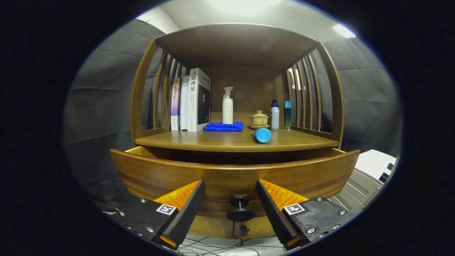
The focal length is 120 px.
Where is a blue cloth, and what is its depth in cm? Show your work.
Location: (214, 126)
Edges: (205, 126), (243, 126)
Size in the image = 243 - 205 = 38 px
Physical size ≈ 13.1 cm
Depth = focal length · physical size / size in the image = 120 · 13.1 / 38 = 41.4 cm
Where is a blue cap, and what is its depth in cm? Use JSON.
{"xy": [263, 134], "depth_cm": 22.4}
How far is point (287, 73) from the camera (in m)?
0.47
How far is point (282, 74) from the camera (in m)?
0.50
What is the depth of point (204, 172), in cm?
13.3
